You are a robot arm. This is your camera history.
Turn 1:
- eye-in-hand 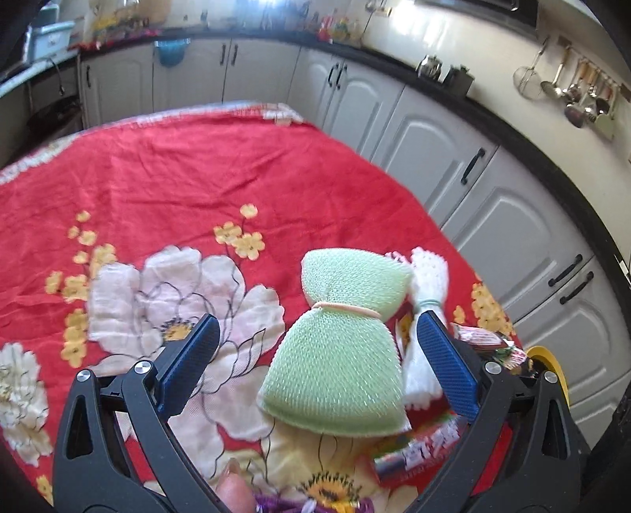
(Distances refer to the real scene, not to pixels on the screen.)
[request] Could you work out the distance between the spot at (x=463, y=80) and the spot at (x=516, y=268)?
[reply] Around 91.7cm, point to point.
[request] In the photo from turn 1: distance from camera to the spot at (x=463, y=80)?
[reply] The spot at (x=463, y=80) sits about 78.0cm away.
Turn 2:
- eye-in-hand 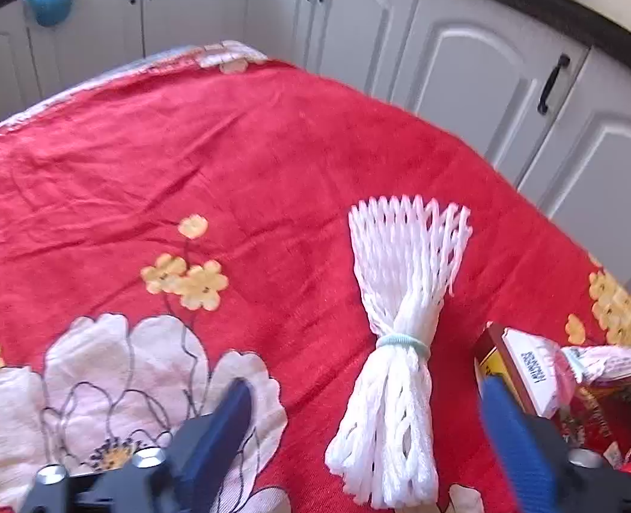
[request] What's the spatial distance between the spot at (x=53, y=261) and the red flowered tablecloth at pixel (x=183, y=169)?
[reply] My estimate is 10.7cm.
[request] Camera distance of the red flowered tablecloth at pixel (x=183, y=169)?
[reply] I'd estimate 24.0cm.
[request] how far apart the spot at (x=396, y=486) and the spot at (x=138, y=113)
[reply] That's roughly 34.0cm.
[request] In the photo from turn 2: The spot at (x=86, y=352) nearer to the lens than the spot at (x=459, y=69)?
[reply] yep
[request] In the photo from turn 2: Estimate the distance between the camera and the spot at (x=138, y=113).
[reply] 29.4cm.
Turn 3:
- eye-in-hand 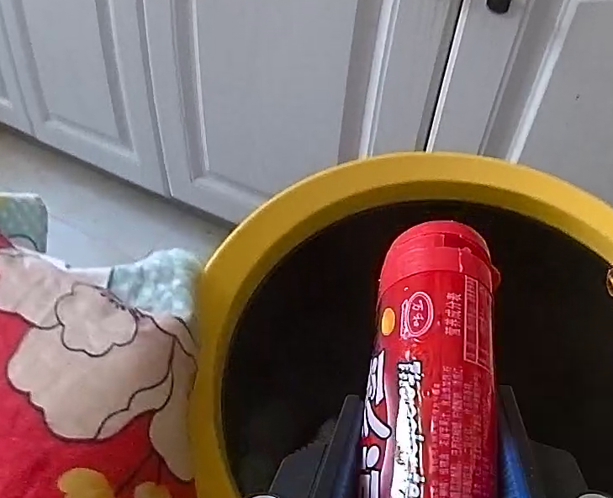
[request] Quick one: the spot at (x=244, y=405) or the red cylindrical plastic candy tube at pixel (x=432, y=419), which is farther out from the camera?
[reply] The spot at (x=244, y=405) sits farther back.
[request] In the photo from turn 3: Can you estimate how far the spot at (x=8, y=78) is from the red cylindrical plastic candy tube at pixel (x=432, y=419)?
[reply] It's about 108.5cm.
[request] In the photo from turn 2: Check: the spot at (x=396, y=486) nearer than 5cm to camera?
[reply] nope
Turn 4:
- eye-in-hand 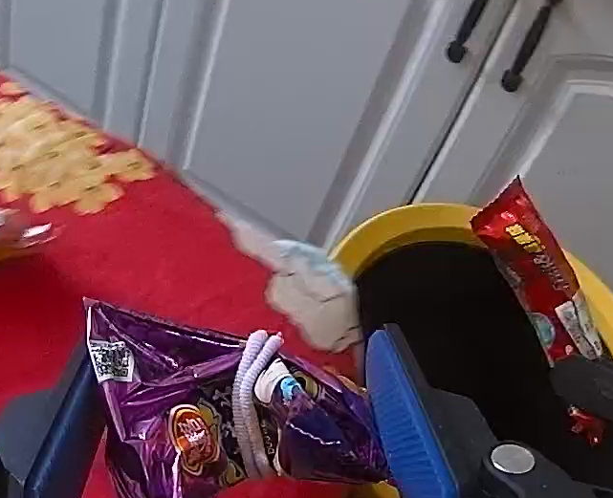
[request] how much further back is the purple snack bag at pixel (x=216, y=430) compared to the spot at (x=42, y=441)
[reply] Estimated 2.3cm.
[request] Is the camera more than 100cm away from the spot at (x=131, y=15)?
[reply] nope
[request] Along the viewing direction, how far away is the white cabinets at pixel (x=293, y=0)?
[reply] That's 62.1cm.
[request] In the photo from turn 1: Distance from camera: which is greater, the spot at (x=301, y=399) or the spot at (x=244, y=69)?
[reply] The spot at (x=244, y=69) is farther.
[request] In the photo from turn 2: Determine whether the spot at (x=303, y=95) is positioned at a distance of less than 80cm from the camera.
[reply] yep
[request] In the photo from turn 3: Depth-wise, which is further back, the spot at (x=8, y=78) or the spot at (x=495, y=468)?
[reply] The spot at (x=8, y=78) is the more distant one.
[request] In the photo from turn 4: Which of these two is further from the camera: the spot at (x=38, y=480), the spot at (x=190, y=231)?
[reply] Farther: the spot at (x=190, y=231)
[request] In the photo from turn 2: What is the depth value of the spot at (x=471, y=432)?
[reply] That's 14.5cm.
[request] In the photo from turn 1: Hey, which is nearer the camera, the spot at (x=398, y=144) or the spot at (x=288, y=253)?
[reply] The spot at (x=288, y=253) is in front.
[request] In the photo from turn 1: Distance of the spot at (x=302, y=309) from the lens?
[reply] That's 18.0cm.
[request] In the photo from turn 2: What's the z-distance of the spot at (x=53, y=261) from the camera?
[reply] 18.0cm, roughly.
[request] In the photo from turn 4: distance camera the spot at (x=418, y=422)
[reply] Around 9.1cm.
